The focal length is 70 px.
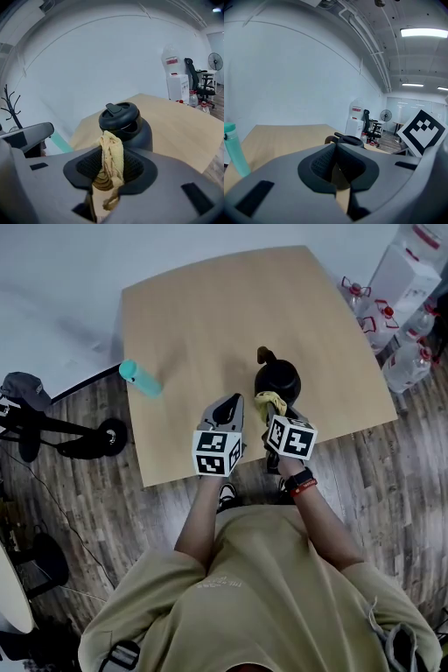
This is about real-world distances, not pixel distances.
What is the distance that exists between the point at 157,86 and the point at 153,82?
0.128m

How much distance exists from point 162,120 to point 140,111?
0.214m

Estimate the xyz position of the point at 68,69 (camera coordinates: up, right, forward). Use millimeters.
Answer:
(629, -647, 778)

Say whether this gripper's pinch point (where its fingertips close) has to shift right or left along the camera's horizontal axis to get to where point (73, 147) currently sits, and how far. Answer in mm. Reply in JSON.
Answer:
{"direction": "left", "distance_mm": 301}

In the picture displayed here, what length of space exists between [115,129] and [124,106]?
69 mm

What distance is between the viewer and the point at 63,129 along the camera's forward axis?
1098mm

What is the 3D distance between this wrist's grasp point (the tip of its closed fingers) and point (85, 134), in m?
0.531

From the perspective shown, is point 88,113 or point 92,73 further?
point 88,113

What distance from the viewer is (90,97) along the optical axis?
38.10 inches

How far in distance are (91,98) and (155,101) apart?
0.833 m

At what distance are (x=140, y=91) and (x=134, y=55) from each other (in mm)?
584

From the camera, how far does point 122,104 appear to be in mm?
171

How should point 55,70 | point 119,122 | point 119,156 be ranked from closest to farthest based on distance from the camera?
point 119,156 → point 119,122 → point 55,70

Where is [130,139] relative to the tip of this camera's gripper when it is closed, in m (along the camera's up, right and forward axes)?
(-0.003, 0.048, 0.023)

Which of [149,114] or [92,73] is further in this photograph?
[92,73]

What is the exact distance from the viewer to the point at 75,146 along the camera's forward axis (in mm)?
464

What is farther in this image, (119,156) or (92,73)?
(92,73)

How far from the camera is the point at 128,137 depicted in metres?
0.129

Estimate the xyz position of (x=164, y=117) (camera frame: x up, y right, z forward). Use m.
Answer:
(-0.036, 0.327, 0.356)

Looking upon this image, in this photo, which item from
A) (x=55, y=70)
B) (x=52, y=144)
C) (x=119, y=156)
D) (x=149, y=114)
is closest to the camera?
(x=119, y=156)

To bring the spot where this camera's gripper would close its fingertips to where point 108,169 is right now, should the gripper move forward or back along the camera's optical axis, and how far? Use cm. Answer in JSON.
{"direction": "back", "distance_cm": 2.3}

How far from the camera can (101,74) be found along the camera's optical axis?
0.875m

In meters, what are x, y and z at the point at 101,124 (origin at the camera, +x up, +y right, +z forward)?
(-0.026, -0.023, 0.143)

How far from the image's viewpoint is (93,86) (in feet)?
3.013

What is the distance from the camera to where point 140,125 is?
13.3 cm

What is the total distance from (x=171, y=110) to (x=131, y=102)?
0.483 metres

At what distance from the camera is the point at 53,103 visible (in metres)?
0.906
